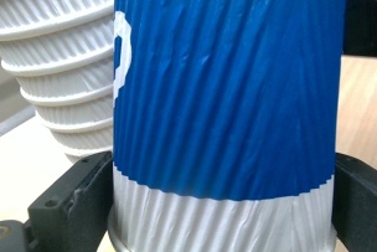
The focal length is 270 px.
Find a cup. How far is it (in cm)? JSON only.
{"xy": [224, 123], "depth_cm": 5.5}
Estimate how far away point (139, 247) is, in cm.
6.6
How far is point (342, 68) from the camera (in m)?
0.412
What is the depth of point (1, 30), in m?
0.102
